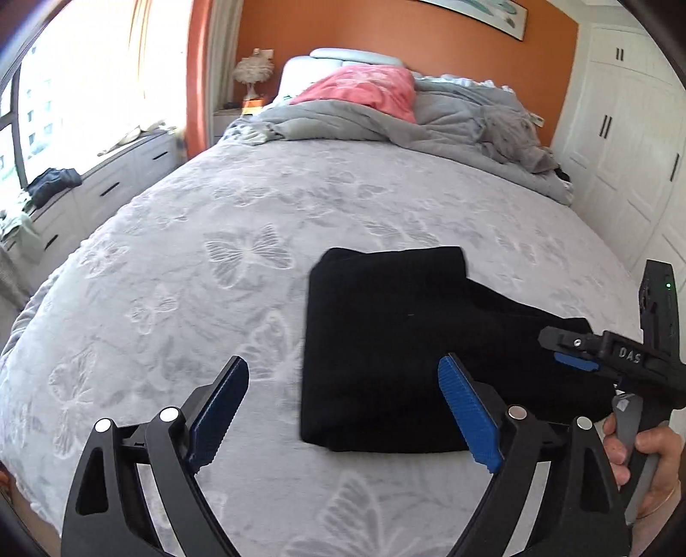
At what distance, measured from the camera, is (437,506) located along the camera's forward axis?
0.155 m

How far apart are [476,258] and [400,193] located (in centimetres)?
24.2

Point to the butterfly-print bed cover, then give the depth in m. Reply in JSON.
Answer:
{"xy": [215, 257], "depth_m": 0.327}

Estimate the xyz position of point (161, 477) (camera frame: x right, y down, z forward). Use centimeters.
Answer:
(-4.4, 4.6, 4.0)

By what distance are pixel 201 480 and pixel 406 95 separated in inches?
55.56

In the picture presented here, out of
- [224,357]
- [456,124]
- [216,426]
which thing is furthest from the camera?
[456,124]

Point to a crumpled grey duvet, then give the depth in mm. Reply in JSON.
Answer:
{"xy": [429, 124], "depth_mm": 1078}

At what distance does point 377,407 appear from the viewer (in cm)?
19.4

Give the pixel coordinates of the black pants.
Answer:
[386,343]

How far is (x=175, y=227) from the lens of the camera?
0.363 m

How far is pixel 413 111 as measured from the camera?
1.029m

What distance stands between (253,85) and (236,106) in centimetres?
22.1

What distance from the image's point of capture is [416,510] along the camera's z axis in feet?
0.502

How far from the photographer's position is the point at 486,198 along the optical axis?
27.28 inches

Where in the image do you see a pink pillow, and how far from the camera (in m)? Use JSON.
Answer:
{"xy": [365, 86], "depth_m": 0.950}

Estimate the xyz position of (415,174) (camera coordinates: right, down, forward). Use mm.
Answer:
(208, -335, 713)

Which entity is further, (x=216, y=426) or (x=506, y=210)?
(x=506, y=210)

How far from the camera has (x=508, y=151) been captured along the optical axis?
1009 millimetres

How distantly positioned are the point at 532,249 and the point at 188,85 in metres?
1.904

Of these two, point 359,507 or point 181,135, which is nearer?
point 359,507

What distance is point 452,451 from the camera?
0.194 m
